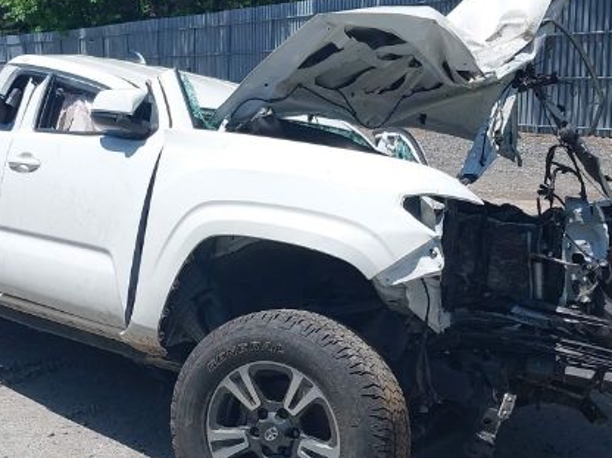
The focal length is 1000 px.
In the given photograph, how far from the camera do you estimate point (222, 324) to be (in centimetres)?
444

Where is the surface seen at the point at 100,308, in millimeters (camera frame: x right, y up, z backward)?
(-997, -385, -4762)

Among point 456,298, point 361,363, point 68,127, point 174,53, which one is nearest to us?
point 361,363

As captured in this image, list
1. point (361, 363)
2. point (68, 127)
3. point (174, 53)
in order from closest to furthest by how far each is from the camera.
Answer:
point (361, 363) → point (68, 127) → point (174, 53)

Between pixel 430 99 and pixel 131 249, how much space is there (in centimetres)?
169

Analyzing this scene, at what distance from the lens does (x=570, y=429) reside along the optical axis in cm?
542

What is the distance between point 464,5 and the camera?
5.04 meters

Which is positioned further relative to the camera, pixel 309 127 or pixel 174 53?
pixel 174 53

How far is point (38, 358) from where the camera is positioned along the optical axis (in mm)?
6297

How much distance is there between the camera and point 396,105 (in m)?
5.25

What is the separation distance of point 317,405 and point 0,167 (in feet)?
8.34

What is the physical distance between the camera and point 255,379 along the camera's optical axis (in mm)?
4004

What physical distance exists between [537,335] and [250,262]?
1.33 metres

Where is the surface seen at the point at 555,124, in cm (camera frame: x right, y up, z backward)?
(113, 47, -477)

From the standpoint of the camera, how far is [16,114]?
558 cm

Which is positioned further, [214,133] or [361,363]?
[214,133]

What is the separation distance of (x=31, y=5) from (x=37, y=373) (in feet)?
121

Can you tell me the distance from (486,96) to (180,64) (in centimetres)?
2497

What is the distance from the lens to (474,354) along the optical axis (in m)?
4.43

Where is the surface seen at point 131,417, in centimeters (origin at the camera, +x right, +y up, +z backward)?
(-96, -104, -539)

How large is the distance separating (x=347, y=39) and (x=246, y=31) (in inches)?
835

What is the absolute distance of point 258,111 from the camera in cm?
492
